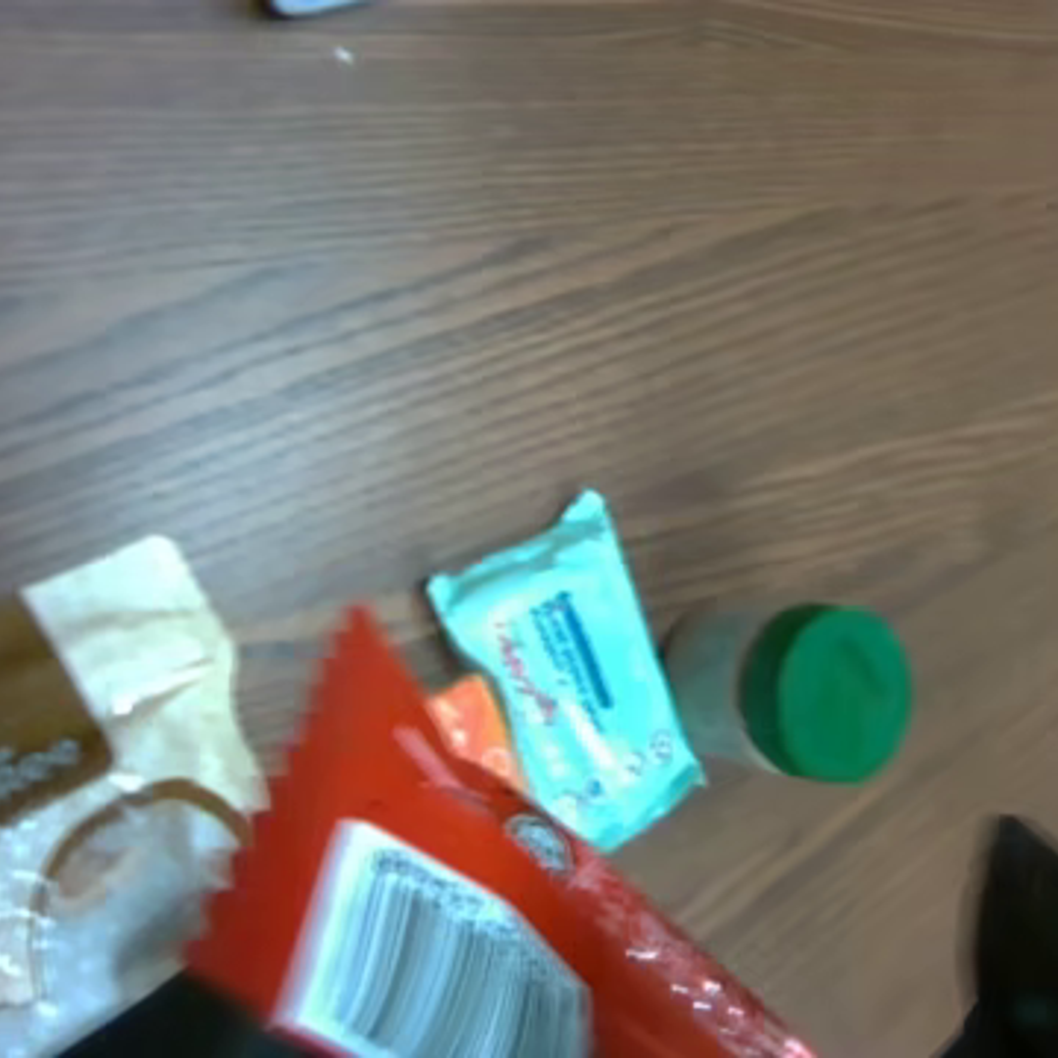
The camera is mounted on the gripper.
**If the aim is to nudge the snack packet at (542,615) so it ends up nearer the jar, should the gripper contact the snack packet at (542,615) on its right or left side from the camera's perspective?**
left

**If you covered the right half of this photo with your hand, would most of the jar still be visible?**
no

